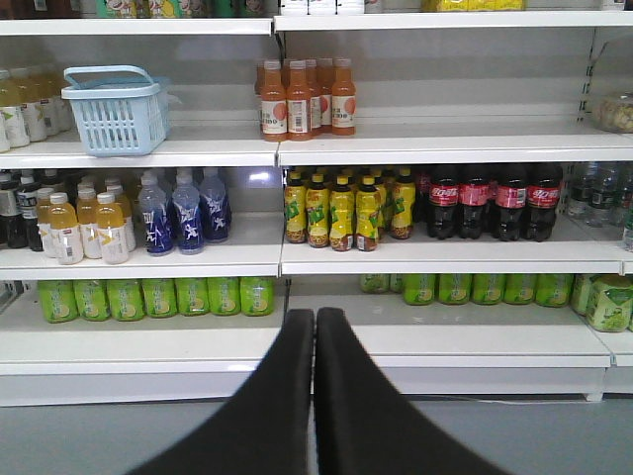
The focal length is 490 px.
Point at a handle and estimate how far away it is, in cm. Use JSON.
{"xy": [82, 69], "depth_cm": 105.6}
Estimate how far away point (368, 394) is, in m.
0.079
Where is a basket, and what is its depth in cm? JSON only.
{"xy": [122, 113], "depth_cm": 109.3}
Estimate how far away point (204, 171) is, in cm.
135.1
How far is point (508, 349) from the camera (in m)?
1.337
